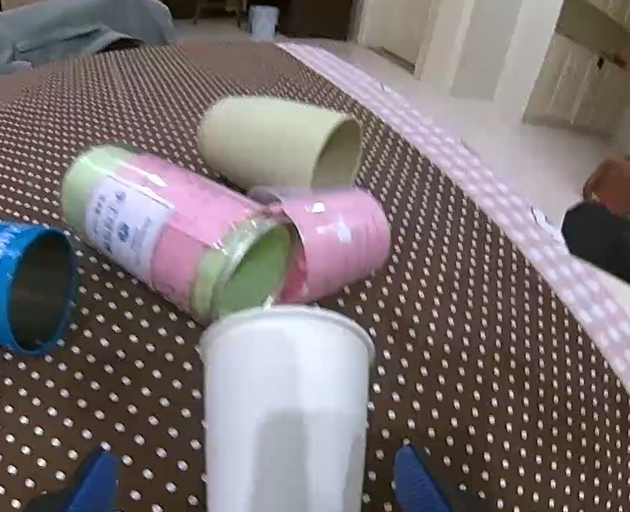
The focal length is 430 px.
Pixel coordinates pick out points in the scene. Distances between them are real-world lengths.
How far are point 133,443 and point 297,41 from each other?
390.7 cm

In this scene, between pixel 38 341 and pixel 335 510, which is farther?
pixel 38 341

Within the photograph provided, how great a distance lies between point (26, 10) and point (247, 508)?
97.7cm

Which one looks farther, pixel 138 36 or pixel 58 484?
pixel 138 36

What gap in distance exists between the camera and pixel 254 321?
148 millimetres

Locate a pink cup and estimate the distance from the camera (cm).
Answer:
[334,240], 22.0 cm

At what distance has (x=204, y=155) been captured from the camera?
0.310m

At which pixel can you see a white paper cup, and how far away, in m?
[285, 437], 0.130 m

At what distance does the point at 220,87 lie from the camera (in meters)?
0.486

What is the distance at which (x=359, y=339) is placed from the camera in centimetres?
15.9

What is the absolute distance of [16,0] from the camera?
7.970 ft

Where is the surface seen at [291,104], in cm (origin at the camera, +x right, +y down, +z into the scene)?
(-1.4, -10.8, 29.4)

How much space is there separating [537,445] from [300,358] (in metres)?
0.163

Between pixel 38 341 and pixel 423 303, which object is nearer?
pixel 38 341

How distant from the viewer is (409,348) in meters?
0.243

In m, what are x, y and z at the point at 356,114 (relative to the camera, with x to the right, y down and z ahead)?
(0.049, -0.160, 0.473)

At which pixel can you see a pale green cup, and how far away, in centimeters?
(278, 144), 27.5 centimeters

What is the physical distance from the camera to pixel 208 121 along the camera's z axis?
301 mm

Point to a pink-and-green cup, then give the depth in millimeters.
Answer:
(172, 233), 193 millimeters

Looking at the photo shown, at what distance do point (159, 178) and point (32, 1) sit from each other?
12.308ft

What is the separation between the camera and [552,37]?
103.54 inches
